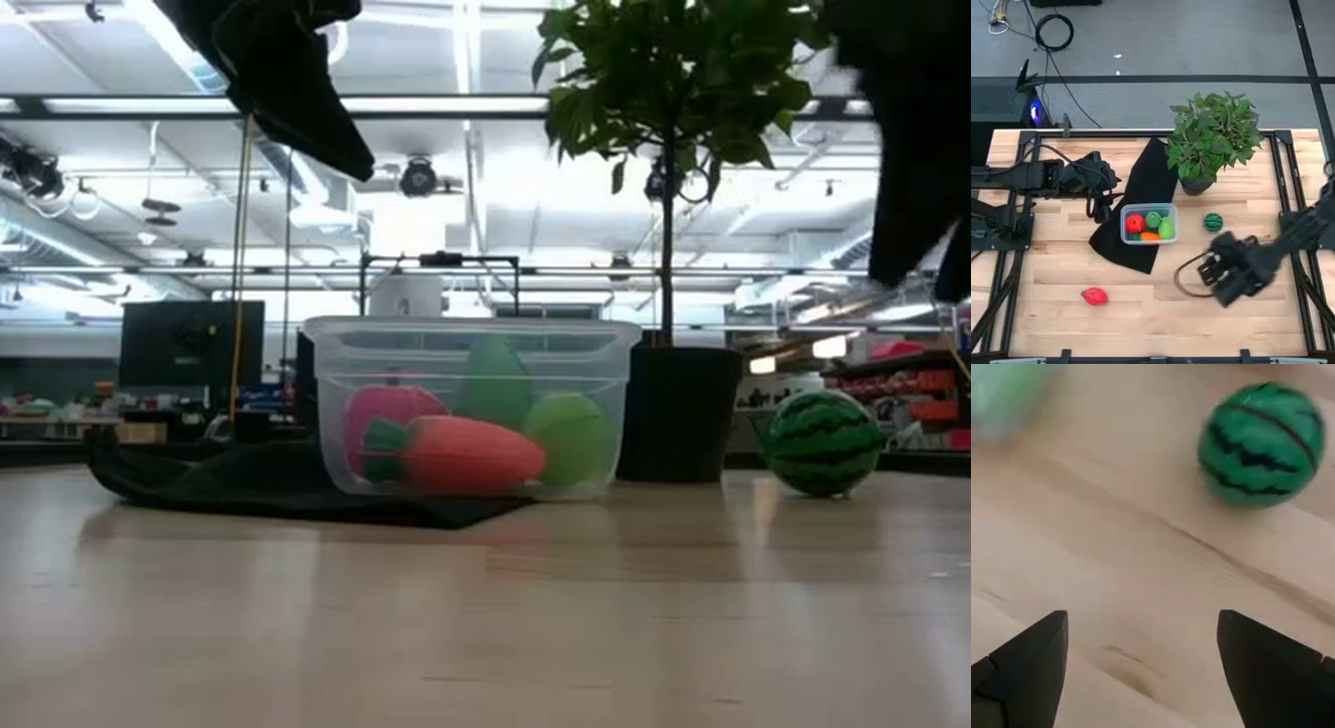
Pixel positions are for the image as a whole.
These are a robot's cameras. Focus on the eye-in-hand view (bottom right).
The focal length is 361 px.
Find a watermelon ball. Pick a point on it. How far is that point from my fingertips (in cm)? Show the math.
Where the fingertips would meet: at (1150, 624), depth ≈ 10.9 cm
Watermelon ball: at (1260, 444), depth ≈ 15.4 cm
Forward = object depth − fingertip depth = 15.4 − 10.9 = 4.5 cm
Right of the fingertips ≈ 5.2 cm
Down from the fingertips ≈ -7.0 cm
Total distance = √(forward² + right² + down²) = √(4.5² + 5.2² + (-7.0)²) = 9.8 cm
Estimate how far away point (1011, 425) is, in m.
0.217
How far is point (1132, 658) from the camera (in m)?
0.194
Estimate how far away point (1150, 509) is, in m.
0.209
